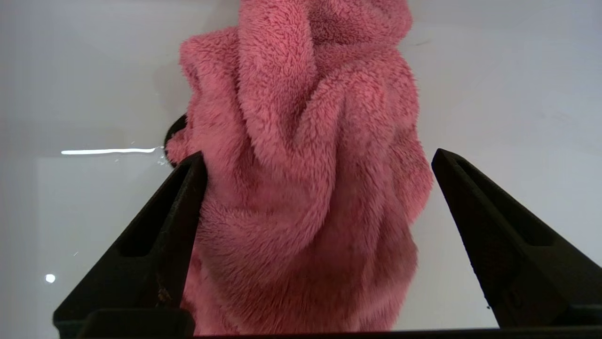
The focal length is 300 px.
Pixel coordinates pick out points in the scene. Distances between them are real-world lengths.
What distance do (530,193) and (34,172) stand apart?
0.283 m

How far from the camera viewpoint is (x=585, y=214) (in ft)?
0.675

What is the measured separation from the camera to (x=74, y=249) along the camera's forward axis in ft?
0.485

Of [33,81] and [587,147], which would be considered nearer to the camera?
[33,81]

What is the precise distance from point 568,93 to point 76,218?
1.001ft

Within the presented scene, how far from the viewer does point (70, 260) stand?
14.8cm

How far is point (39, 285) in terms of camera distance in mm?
145

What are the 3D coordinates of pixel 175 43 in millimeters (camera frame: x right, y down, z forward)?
(-64, -64, 153)

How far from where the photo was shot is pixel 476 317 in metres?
0.193

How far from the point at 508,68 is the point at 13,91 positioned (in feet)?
0.900

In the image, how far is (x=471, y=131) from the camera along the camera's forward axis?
0.619ft

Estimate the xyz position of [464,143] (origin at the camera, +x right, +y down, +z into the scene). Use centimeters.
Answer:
(10.1, -1.6, 18.8)

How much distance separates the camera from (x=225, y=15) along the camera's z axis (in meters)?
0.158

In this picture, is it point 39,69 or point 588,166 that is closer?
point 39,69

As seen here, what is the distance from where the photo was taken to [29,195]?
0.144 meters

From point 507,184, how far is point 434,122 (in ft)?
0.212

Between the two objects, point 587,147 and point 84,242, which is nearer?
point 84,242

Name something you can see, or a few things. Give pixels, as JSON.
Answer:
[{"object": "towel", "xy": [305, 156]}]
